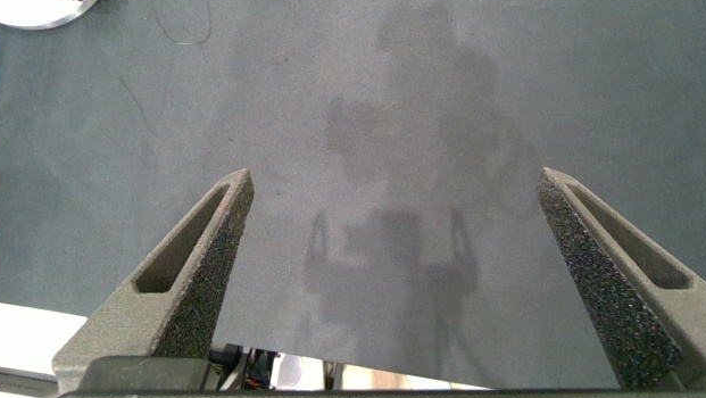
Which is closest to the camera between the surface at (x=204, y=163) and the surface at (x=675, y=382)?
the surface at (x=675, y=382)

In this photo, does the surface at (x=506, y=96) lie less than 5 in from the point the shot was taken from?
no

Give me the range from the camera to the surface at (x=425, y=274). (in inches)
approximately 11.0 in

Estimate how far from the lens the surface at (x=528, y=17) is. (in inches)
approximately 11.0 in

